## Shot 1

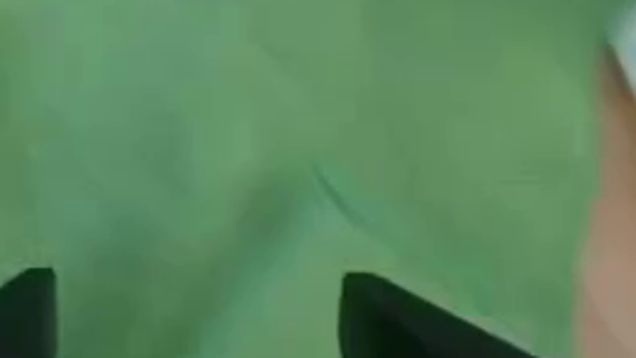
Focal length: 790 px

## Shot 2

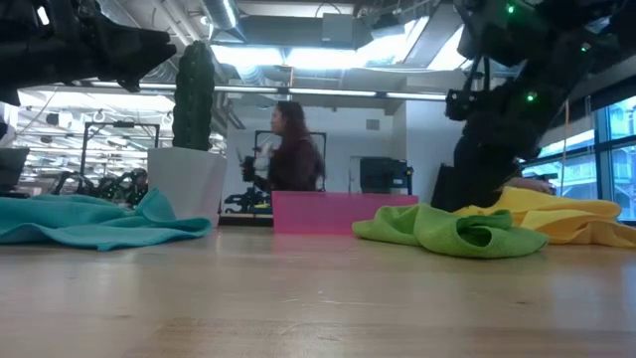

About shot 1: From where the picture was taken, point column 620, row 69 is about 8 inches away.
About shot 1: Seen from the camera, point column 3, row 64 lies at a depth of 5 inches.
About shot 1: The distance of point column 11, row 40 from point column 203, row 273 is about 2 inches.
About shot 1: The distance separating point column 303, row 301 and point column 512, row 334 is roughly 2 inches.
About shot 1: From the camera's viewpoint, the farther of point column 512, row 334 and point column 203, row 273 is point column 512, row 334.
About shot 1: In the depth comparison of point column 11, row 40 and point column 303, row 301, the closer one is point column 11, row 40.
